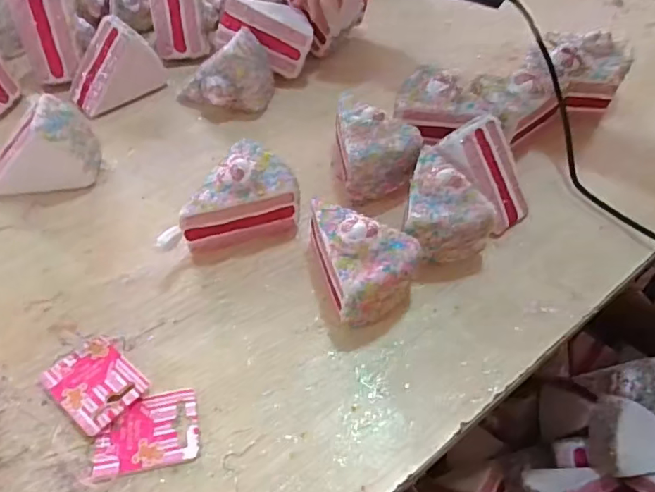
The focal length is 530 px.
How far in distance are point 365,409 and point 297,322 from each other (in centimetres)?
7.7

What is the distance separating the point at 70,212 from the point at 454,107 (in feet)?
1.076

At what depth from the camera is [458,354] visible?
361 millimetres

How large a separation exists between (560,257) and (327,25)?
1.039 feet

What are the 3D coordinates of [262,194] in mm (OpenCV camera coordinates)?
(-47, -37, 383)

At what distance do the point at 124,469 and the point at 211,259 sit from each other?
0.520 feet

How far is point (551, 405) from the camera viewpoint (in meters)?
0.572

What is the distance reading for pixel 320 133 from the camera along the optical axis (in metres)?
0.491

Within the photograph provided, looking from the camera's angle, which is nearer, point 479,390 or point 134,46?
point 479,390

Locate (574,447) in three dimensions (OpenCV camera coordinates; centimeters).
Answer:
(23.9, 19.5, 51.4)

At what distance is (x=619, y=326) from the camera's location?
2.059 ft

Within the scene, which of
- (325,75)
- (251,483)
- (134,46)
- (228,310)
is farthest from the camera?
(325,75)

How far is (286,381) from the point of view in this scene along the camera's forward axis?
34.4cm

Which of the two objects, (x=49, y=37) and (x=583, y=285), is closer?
(x=583, y=285)

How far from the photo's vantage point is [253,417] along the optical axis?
328 millimetres

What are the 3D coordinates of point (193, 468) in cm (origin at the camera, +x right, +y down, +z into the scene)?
(-7.7, 12.8, 30.6)

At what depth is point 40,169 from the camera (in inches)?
16.13

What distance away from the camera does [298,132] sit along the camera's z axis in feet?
1.617

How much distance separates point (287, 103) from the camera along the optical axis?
52.6 cm

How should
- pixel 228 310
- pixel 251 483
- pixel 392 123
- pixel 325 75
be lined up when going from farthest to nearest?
pixel 325 75 > pixel 392 123 > pixel 228 310 > pixel 251 483

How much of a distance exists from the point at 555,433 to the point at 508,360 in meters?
0.256

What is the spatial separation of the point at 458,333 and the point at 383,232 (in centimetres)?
8.9

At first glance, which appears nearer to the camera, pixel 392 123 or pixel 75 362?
pixel 75 362
